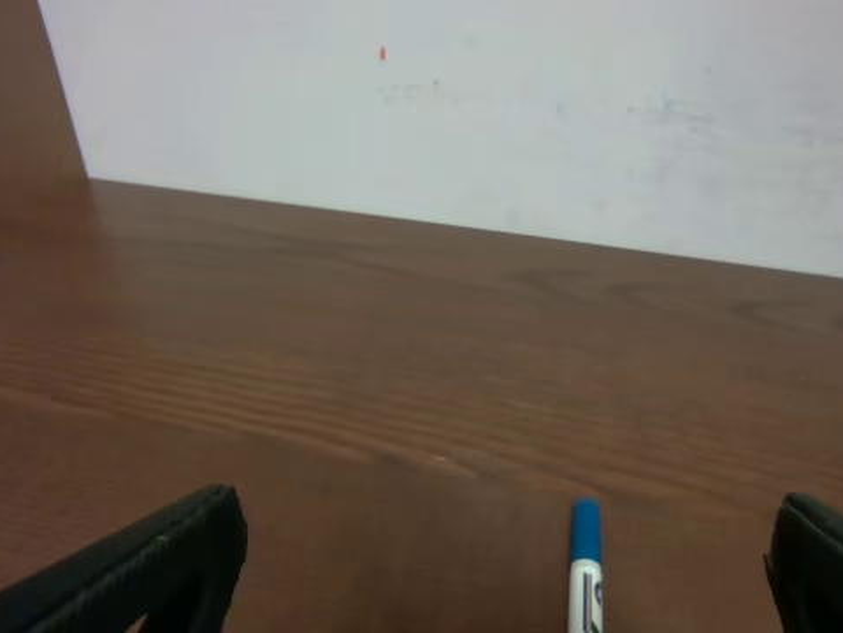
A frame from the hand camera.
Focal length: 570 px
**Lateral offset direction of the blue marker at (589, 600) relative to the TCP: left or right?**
right

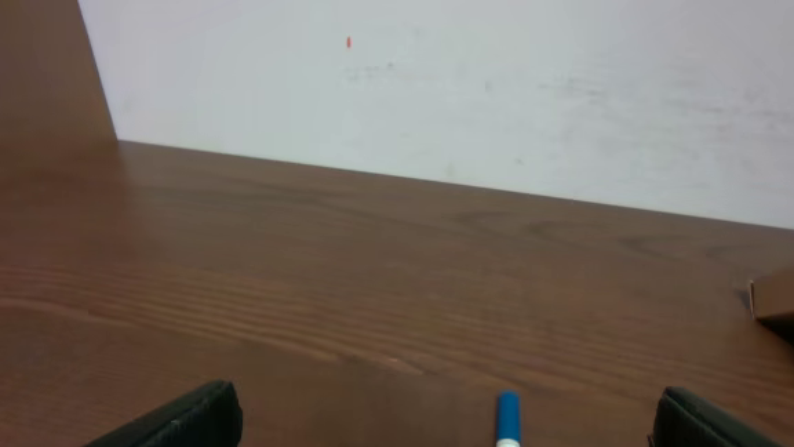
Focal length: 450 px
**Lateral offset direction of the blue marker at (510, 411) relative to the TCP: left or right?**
right

